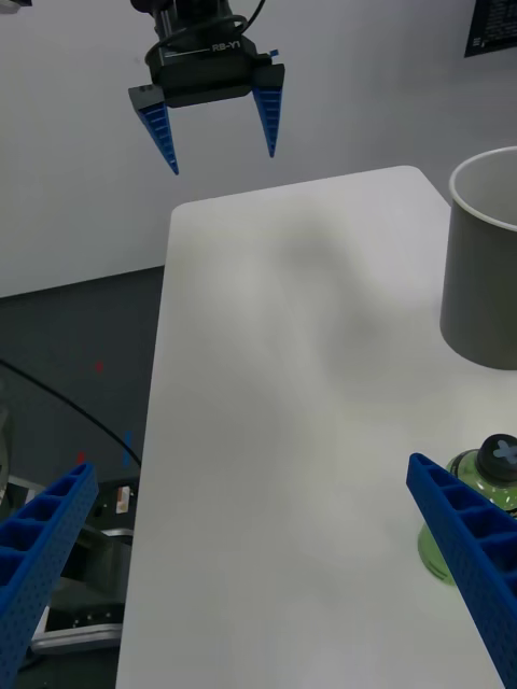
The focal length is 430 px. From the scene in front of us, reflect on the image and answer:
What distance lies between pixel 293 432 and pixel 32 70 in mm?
1663

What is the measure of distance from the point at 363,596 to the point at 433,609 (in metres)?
0.065

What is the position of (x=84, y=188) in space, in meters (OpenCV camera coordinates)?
(-0.726, -0.683, 1.803)

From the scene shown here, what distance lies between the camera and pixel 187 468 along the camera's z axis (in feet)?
1.752

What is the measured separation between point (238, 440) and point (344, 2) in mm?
1636

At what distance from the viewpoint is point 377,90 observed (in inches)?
65.82

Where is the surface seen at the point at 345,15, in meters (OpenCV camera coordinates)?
(0.323, -1.179, 1.480)

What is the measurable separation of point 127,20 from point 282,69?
1.335m

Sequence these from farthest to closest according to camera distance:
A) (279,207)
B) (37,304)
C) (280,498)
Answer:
(37,304) → (279,207) → (280,498)

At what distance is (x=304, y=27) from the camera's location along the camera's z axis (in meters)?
1.492

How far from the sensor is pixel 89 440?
1.491 meters

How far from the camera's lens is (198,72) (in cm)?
45.6

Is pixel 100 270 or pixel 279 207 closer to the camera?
pixel 279 207

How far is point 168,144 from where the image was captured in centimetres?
46.2

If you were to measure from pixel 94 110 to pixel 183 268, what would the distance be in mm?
1156

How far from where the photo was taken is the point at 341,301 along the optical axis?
723mm

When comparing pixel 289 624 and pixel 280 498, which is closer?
pixel 289 624

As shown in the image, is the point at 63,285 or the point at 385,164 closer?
the point at 385,164

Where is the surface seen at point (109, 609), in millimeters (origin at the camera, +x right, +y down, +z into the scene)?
(-269, 489, 780)

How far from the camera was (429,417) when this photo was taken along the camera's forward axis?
0.547m

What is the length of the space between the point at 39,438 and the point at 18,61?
1.334 meters

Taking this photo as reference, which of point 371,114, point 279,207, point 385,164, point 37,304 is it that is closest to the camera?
point 279,207

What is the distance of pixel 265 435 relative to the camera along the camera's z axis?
21.98 inches
